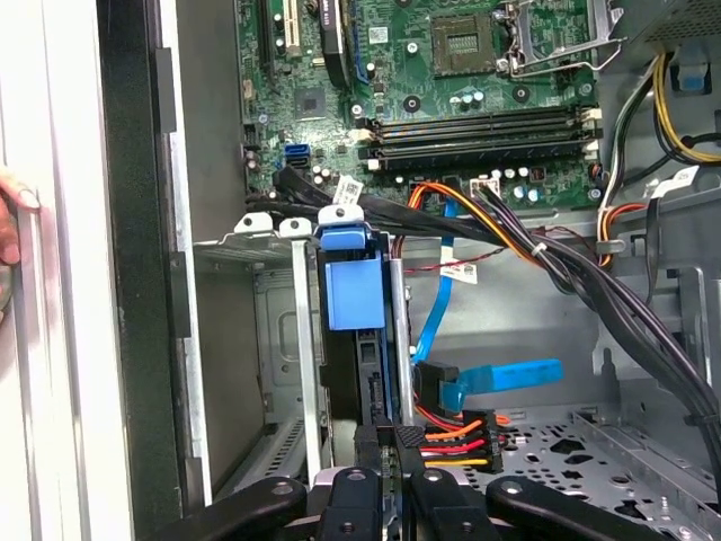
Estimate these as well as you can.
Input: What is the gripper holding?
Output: Its black fingers are close to a black connector with coloured wires, but it's unclear whether they're gripping it.
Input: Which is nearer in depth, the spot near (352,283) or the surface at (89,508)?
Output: spot near (352,283)
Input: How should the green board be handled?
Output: By its edges, after grounding yourself
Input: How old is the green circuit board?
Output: Can't tell from a photo
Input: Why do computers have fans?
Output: Fans move air through the computer to carry heat away from its parts.
